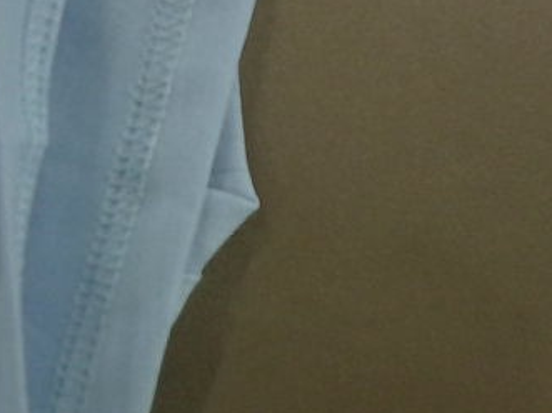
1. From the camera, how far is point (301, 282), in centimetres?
~16.5 cm
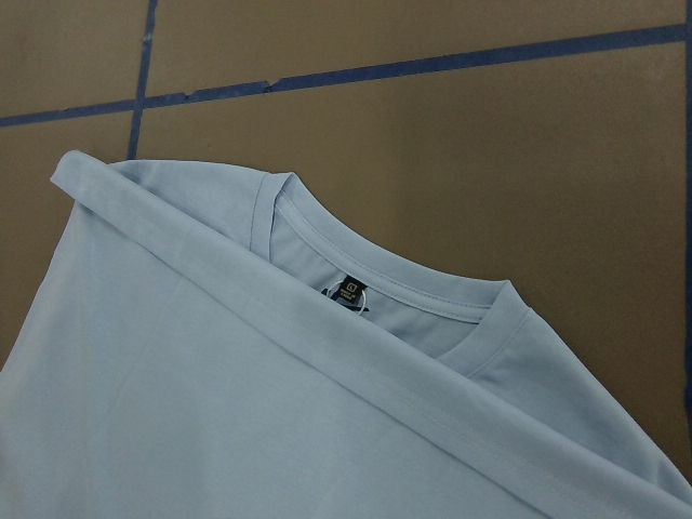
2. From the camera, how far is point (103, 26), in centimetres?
~45.2 cm
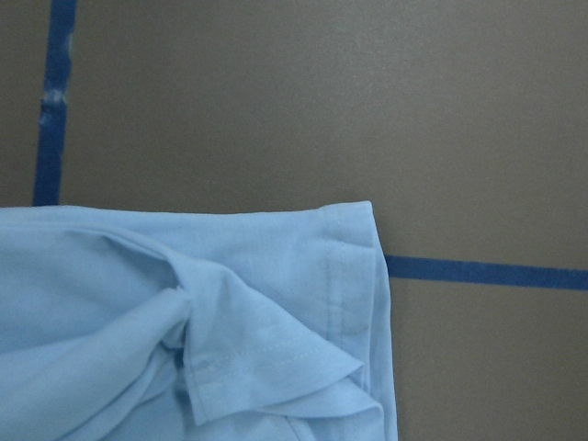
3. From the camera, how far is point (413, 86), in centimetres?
~19.5 cm
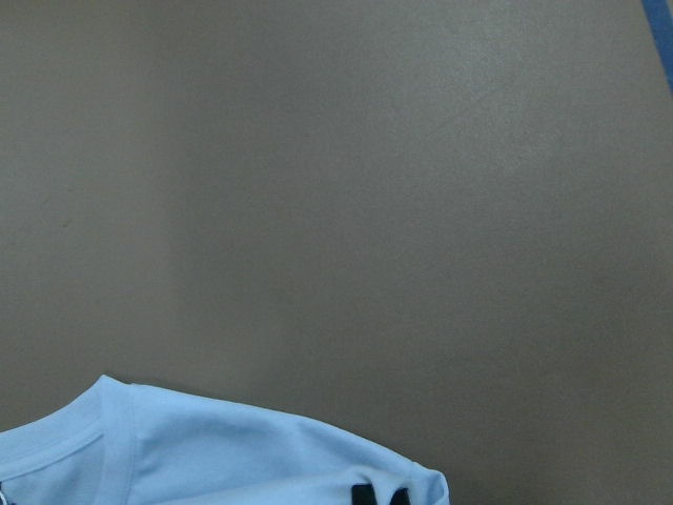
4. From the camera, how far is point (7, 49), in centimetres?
~31.3 cm
